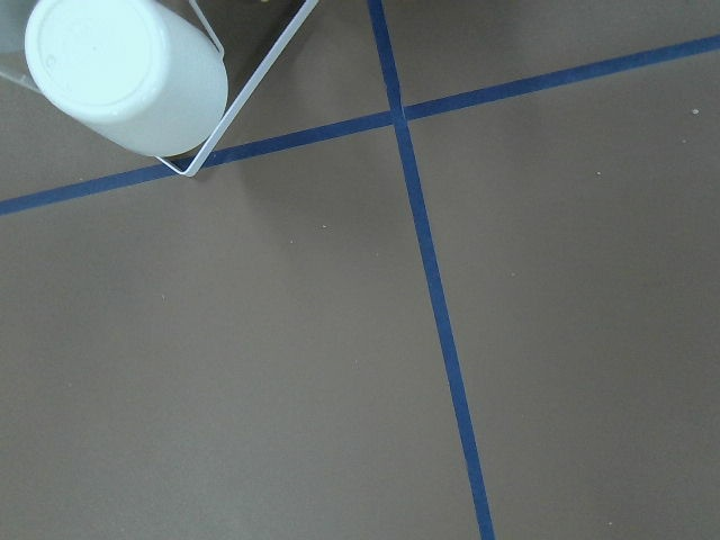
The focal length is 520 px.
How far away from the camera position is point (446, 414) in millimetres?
378

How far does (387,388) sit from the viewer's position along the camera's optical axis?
378 millimetres

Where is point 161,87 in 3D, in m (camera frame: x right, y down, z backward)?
(-0.082, -0.077, -0.216)

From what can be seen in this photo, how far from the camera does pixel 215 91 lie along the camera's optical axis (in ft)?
0.870

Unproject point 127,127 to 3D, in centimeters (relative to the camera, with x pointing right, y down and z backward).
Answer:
(-10.1, -6.3, -22.6)

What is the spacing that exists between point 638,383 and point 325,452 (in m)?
0.229

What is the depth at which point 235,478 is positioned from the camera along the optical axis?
0.387m

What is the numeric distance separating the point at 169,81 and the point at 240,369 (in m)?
0.222

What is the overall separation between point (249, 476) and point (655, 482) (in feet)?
0.966

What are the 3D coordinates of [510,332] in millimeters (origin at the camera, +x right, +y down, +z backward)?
(106, 42, -372)

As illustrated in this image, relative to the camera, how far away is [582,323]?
37.0 centimetres

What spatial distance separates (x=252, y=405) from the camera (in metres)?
0.383

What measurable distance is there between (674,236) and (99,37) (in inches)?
14.35

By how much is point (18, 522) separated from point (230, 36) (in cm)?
39.6

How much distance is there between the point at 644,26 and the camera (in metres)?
0.355

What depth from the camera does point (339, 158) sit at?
369 millimetres

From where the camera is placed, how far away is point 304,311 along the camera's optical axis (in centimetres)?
37.7

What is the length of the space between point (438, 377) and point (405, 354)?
2.8 cm
